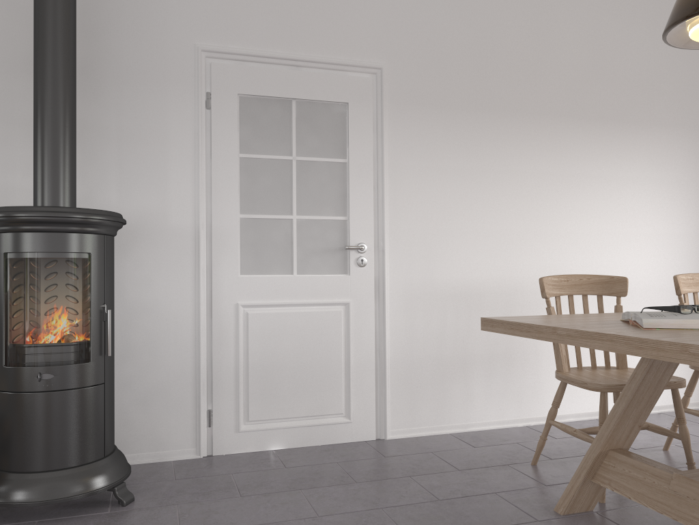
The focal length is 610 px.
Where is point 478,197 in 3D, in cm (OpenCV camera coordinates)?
(76, -38, 355)

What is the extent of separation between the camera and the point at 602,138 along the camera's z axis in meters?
3.83

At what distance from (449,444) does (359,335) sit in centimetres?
75

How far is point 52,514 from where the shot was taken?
233 cm

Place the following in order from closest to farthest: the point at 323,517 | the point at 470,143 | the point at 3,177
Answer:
1. the point at 323,517
2. the point at 3,177
3. the point at 470,143

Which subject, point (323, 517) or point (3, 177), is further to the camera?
point (3, 177)

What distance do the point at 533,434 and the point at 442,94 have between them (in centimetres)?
200

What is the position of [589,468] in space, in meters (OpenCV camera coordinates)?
(0.89, 0.76, 2.24)

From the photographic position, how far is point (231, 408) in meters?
3.10

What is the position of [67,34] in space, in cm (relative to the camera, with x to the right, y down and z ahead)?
(-116, -94, 250)

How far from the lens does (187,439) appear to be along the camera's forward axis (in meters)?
3.02

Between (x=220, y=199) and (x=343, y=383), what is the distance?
1.18 meters

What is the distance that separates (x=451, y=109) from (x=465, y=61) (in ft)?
1.01

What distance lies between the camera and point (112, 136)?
9.67 ft

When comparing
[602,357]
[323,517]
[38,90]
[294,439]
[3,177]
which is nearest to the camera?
[323,517]

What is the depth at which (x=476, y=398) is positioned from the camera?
3.52 meters

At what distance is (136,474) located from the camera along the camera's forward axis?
2.79m

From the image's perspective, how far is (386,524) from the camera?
86.8 inches

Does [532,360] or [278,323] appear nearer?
[278,323]

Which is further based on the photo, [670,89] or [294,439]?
[670,89]

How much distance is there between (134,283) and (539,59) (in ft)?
8.84

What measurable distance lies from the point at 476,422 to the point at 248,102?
2.20 metres

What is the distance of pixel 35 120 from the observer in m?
2.47
